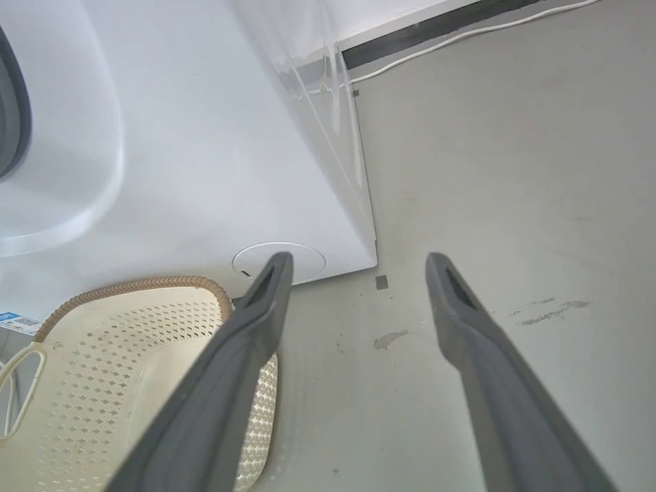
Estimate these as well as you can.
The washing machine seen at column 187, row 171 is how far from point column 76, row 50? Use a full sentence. The estimated distance from the washing machine seen at column 187, row 171 to point column 76, row 50 is 10.2 cm.
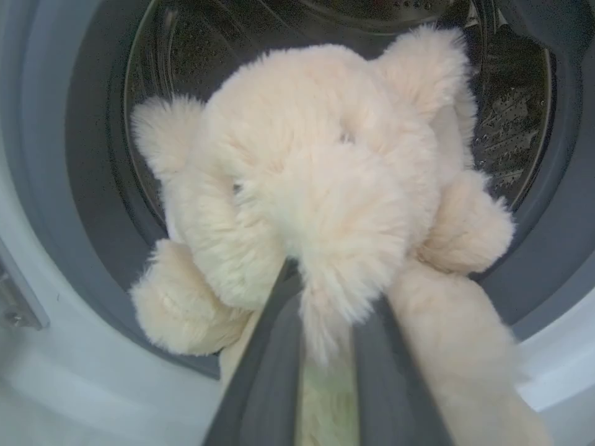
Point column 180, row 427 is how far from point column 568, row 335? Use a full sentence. The estimated distance from point column 180, row 427 to point column 568, row 335 is 30.7 cm.
